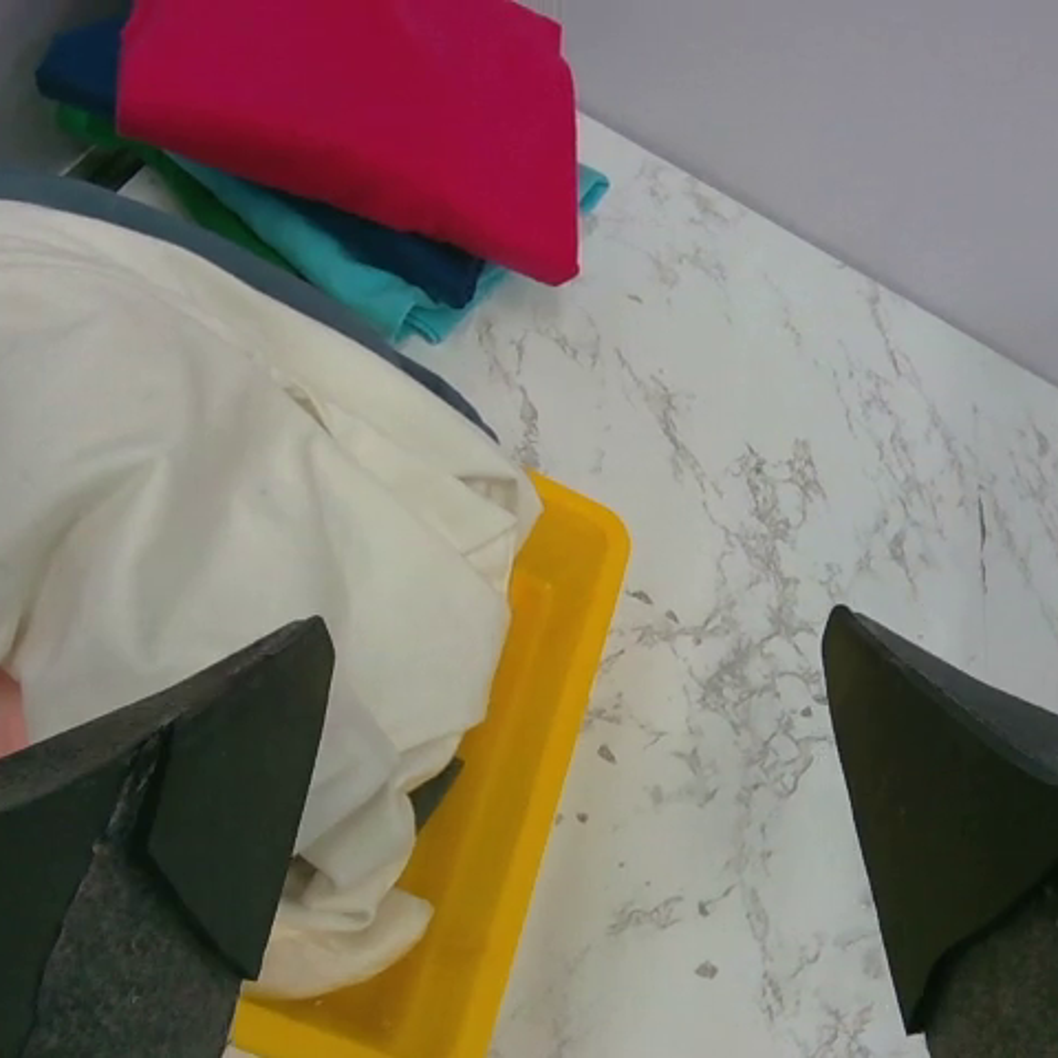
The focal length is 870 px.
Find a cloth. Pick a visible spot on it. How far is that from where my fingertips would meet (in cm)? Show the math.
Where the fingertips would meet: pixel (573, 641), depth ~ 14.9 cm
Cloth: pixel (137, 463), depth ~ 24.1 cm
Ahead = object depth - fingertip depth = 24.1 - 14.9 = 9.2 cm
Right of the fingertips ~ -12.3 cm
Down from the fingertips ~ -3.8 cm
Distance = sqrt(ahead**2 + right**2 + down**2) = sqrt(9.2**2 + (-12.3)**2 + (-3.8)**2) = 15.8 cm
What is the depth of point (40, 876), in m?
0.071
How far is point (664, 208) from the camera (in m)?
0.655
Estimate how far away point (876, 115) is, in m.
0.626
